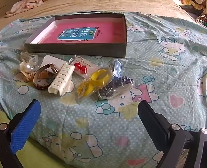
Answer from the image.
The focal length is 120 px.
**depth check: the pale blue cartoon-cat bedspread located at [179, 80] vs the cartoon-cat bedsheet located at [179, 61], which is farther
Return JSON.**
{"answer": "cartoon-cat bedsheet"}

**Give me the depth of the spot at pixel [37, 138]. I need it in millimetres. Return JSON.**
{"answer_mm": 220}

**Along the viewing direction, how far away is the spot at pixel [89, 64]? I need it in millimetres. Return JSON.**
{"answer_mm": 277}

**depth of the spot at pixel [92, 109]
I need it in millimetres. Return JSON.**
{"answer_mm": 221}

